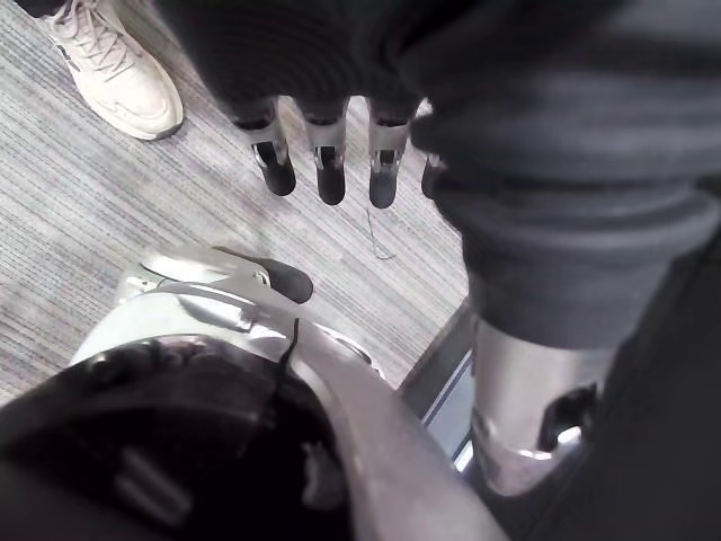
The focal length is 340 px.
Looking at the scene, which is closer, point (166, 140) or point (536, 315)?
point (536, 315)

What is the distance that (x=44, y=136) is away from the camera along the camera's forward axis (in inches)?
19.01

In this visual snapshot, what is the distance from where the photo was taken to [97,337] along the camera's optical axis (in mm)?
188

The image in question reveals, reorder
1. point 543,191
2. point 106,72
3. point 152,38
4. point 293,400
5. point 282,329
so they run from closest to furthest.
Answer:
point 543,191 < point 293,400 < point 282,329 < point 106,72 < point 152,38

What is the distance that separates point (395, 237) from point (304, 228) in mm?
176

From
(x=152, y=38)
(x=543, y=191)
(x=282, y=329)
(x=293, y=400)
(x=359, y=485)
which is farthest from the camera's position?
(x=152, y=38)

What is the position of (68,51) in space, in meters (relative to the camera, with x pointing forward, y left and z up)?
(0.448, 0.402, 0.304)

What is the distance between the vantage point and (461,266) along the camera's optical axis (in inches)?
28.16

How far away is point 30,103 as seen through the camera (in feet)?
1.555

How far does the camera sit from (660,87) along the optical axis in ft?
0.152

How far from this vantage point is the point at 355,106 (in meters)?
0.621

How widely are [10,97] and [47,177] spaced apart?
116 millimetres

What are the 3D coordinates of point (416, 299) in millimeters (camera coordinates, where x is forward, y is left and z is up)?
(689, -91, -37)

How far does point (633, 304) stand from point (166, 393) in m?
0.141

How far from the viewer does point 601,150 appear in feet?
0.169

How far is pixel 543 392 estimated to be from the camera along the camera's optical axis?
82 millimetres

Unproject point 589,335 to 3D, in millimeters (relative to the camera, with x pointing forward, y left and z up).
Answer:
(72, -46, -11)

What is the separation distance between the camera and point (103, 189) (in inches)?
20.11

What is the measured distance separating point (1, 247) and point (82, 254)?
0.099 meters

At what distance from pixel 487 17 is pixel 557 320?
0.056m

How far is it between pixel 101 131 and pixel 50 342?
0.322 metres

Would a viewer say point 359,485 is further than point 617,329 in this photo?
Yes
